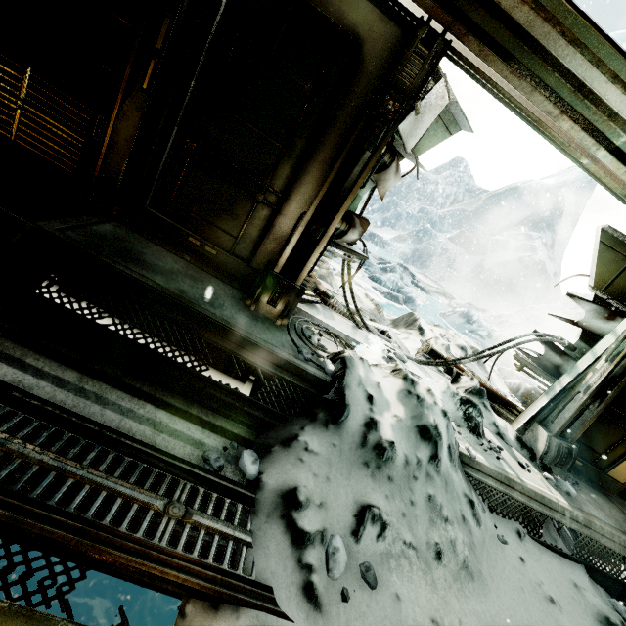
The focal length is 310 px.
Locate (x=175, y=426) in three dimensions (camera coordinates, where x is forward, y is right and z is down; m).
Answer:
(2.06, -0.90, 0.75)

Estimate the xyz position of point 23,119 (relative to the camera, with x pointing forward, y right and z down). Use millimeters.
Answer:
(2865, -2646, -1768)

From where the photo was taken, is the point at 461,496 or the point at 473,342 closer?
the point at 461,496

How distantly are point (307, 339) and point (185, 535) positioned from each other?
1.85 m

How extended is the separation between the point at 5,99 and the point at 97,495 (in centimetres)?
363

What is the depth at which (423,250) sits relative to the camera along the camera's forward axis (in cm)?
4462

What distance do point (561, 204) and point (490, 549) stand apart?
238ft

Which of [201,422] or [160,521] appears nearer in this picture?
[160,521]

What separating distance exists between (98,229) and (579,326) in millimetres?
5616

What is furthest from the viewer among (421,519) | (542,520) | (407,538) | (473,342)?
(473,342)

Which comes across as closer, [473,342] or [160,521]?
[160,521]

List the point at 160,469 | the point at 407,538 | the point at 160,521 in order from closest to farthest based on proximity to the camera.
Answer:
the point at 160,521 → the point at 160,469 → the point at 407,538

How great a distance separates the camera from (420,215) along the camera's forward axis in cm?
5966

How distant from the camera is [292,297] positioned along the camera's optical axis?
119 inches

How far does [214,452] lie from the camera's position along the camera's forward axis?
202cm

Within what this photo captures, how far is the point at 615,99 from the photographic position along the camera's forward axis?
2.42m

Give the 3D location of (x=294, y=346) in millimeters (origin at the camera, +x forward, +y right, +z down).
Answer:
(2893, -167, 312)

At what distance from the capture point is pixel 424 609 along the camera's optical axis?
185 cm

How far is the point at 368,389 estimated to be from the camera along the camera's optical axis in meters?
2.76

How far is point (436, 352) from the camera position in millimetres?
5637

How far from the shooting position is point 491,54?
2479mm

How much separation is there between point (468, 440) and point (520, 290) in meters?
48.9

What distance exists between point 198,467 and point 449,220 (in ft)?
225
